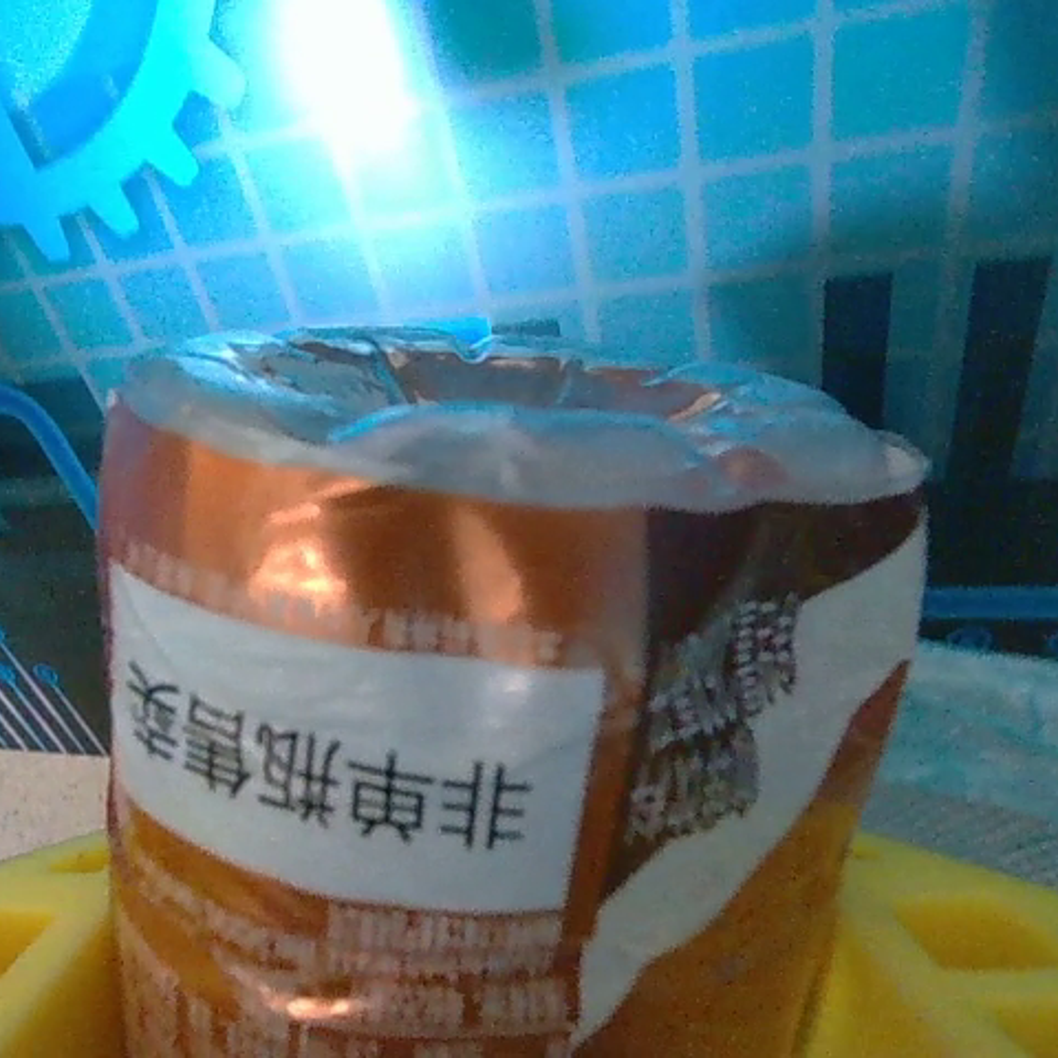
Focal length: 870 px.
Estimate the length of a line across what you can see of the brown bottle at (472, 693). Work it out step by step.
True size ≈ 5.4 cm
Edges: (111, 693), (902, 693)
Size in pixels = 902 - 111 = 791 px
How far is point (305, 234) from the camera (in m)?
0.31
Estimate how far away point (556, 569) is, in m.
0.05
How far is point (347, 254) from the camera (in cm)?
31.3
